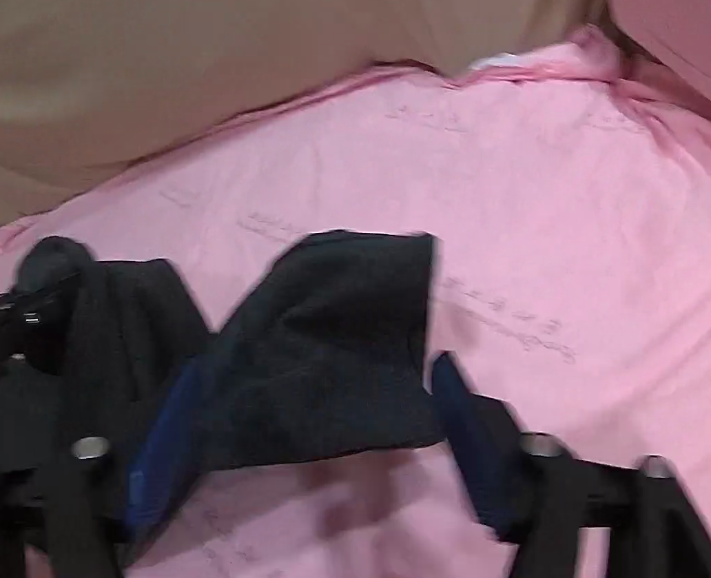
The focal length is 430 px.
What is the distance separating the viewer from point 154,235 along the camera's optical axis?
454 mm

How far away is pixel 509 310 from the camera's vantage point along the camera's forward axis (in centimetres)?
22.5

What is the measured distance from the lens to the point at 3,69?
36.6cm

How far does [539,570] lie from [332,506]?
14.7cm

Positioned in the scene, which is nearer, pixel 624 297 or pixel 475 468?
pixel 475 468

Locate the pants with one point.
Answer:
[333,344]

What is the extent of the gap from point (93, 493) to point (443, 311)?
205 mm

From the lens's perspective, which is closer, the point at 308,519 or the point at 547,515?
the point at 547,515

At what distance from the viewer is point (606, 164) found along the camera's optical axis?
270mm

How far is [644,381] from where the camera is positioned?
169mm

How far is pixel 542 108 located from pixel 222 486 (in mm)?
394

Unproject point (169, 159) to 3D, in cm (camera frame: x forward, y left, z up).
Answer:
(58.1, 28.1, 19.5)

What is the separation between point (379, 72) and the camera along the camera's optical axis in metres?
0.485

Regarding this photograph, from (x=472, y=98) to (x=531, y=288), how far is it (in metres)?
0.257

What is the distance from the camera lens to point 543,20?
0.368 m

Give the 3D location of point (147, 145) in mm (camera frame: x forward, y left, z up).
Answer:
(552, 307, 212)

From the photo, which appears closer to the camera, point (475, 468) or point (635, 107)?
point (475, 468)

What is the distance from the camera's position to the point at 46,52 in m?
0.364
